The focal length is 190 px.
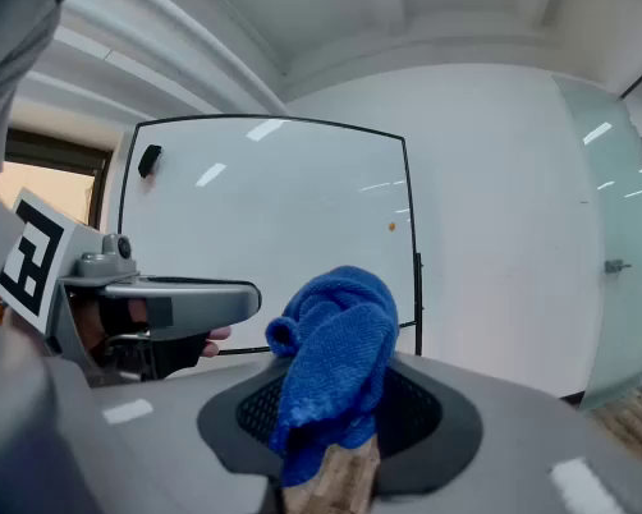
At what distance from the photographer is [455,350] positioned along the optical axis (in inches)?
37.18

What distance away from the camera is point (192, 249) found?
0.65m

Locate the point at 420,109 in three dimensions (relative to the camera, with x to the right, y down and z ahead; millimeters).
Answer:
(633, -984, 985)

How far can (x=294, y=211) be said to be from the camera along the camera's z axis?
730 millimetres

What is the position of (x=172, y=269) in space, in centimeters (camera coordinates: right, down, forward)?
(-54.6, 4.5, 62.3)

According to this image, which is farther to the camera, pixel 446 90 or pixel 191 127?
pixel 446 90

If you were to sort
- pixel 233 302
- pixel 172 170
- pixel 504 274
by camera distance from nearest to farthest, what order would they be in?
pixel 233 302 < pixel 172 170 < pixel 504 274

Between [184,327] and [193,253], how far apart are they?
2.133 feet

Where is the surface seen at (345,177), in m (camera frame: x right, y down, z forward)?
(0.101, -0.337, 0.769)

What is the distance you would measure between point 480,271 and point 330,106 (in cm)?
155.5

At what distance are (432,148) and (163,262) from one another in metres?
1.48

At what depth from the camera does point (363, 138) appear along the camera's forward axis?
78.5cm

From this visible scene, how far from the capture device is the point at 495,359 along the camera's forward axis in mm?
829

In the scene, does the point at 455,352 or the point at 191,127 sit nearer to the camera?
the point at 191,127

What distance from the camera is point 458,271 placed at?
94.4 cm

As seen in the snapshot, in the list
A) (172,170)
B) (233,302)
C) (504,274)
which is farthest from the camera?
(504,274)

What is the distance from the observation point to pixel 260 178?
2.292 ft

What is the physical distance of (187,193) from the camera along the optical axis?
63.3 cm

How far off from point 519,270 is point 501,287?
150 mm

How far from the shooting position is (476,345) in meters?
0.89

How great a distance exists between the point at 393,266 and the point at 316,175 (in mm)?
504

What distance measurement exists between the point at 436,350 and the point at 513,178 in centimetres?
116.0

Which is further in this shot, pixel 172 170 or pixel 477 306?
pixel 477 306
